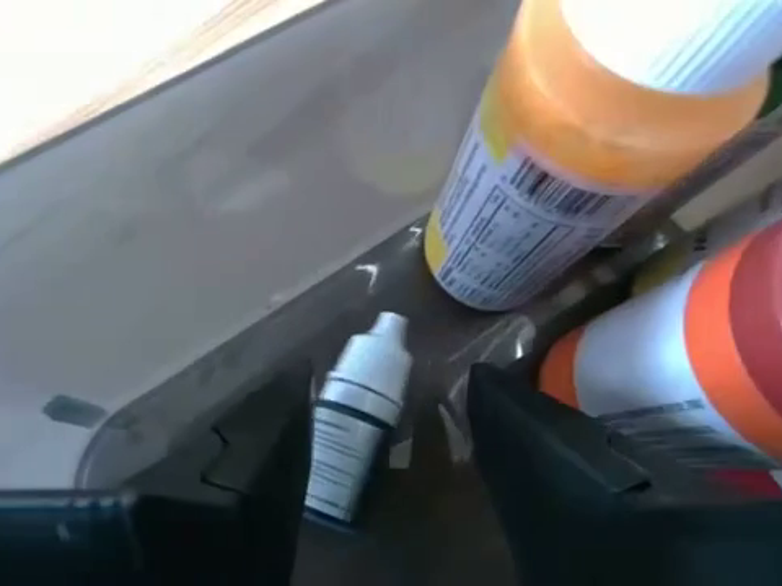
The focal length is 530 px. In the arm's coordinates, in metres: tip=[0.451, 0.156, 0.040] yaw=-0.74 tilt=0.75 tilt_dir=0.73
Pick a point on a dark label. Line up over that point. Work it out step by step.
Dark label: pixel (362, 417)
Where the gripper would land: (393, 402)
Error right in the image ≈ -0.007 m
Error up in the image ≈ -0.004 m
Image right, in the arm's axes = (cos(yaw), sin(yaw)) = (cos(-0.74), sin(-0.74)) = (0.738, -0.674)
Image up, in the arm's axes = (-sin(yaw), cos(yaw)) = (0.674, 0.738)
Move = error right * image right + error up * image up = -0.007 * (0.738, -0.674) + (-0.004) * (0.674, 0.738) = (-0.008, 0.002) m
Target = tip + move = (0.451, 0.156) + (-0.008, 0.002) = (0.443, 0.158) m
Length of the move = sqrt((-0.008)^2 + 0.002^2) = 0.008 m
Lined up to begin with (within 0.02 m)? 0.008 < 0.02, so yes
